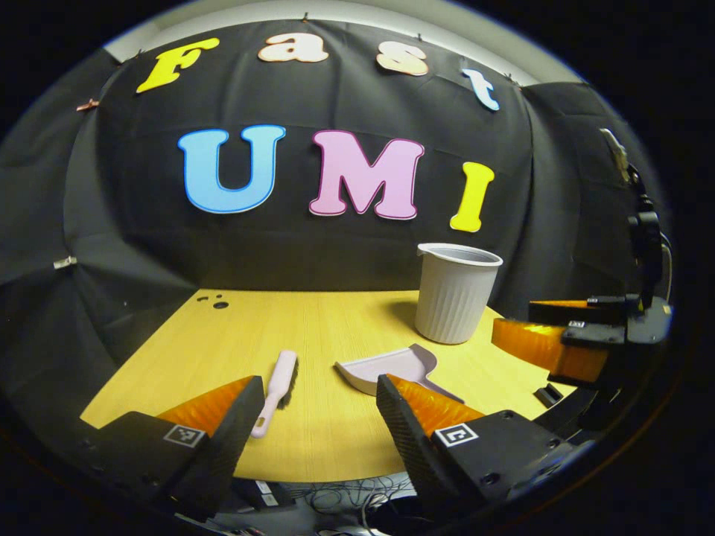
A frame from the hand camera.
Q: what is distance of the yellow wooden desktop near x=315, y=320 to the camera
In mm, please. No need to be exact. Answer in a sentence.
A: The camera is 681 mm from the yellow wooden desktop near x=315, y=320.
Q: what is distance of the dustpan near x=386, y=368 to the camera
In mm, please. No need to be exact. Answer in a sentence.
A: The camera is 489 mm from the dustpan near x=386, y=368.
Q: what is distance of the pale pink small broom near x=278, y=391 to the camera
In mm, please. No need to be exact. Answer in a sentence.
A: The camera is 333 mm from the pale pink small broom near x=278, y=391.
